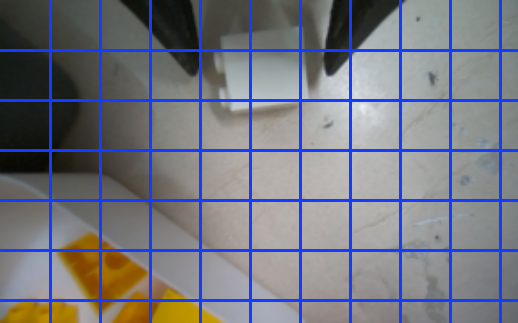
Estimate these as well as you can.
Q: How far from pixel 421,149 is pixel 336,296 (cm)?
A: They're about 10.2 cm apart.
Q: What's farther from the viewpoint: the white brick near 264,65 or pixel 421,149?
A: Pixel 421,149, I'd say.
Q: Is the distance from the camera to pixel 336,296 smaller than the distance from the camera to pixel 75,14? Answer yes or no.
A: No
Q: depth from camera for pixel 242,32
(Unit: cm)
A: It's roughly 9.8 cm from the lens.
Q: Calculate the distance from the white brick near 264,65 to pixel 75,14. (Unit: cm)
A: About 10.0 cm apart.
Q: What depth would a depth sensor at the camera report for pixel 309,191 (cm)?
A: The camera is 11.0 cm from pixel 309,191.
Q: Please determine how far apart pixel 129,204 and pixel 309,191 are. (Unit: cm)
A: Around 9.7 cm.
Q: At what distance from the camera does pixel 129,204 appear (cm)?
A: I'd say 9.1 cm.
